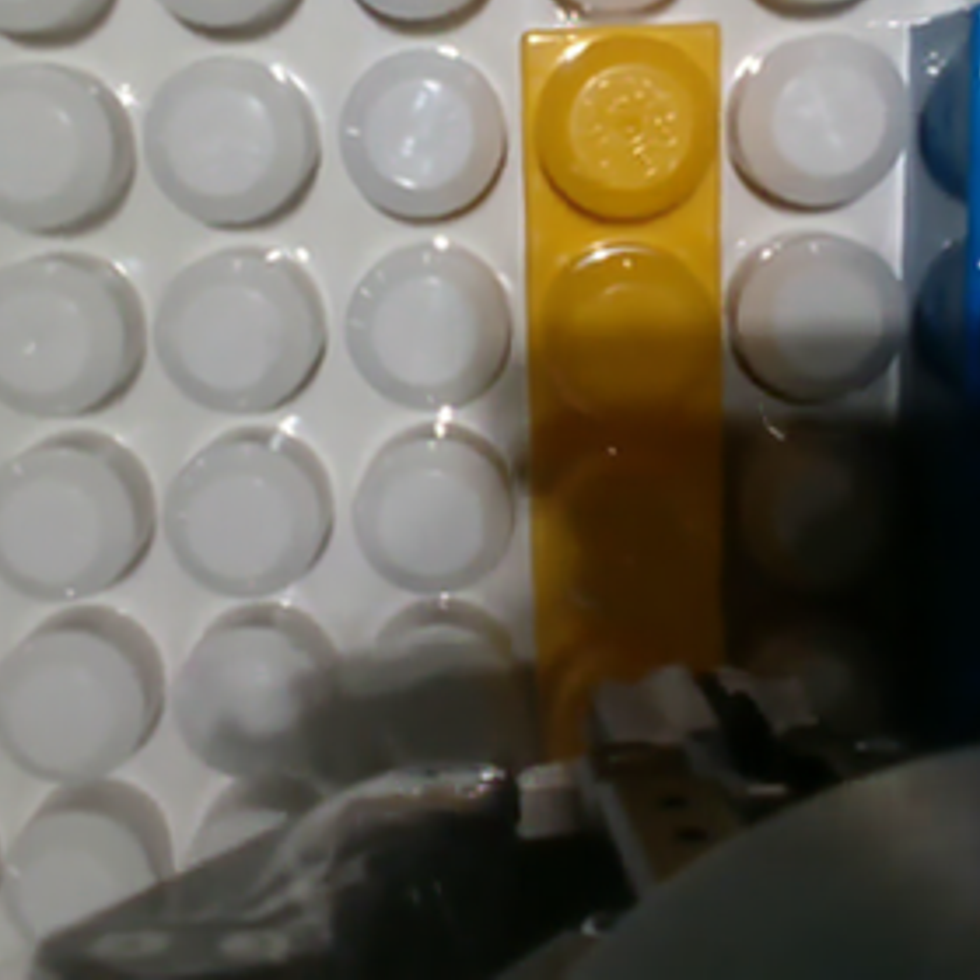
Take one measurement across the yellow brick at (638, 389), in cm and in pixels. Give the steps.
Physical size ≈ 3.0 cm
Edge pixels: (531, 391), (720, 388)
Size in the image = sqrt((720 - 531)^2 + (391 - 388)^2) = 189 px
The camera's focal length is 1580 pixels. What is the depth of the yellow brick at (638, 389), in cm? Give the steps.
Depth = focal length * physical size / size in the image = 1580 * 3.0 / 189 = 25.1 cm
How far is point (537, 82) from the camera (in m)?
0.25
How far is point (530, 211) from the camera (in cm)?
25.2
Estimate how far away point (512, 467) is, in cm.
27.2
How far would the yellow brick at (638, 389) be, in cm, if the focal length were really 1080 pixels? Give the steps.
Depth = focal length * physical size / size in the image = 1080 * 3.0 / 189 = 17.1 cm
